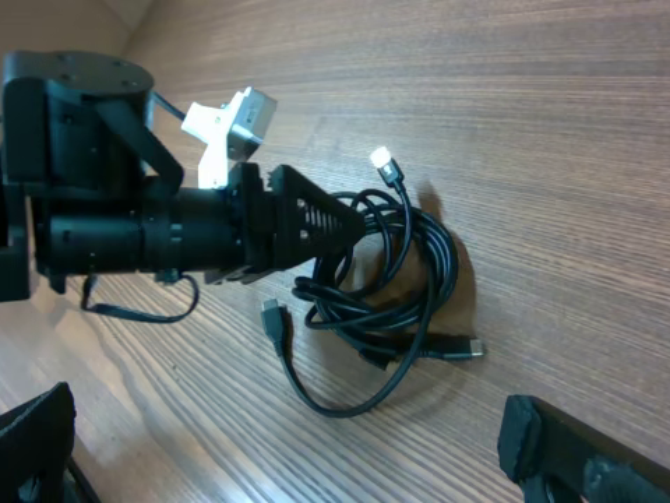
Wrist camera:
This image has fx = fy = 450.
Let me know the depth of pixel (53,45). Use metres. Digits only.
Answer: 0.782
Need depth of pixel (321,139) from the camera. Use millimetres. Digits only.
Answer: 467
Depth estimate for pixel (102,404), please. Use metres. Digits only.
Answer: 0.482
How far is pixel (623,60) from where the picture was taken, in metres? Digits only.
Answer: 0.337
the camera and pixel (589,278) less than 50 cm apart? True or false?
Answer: True
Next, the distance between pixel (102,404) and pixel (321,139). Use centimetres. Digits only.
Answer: 37.7
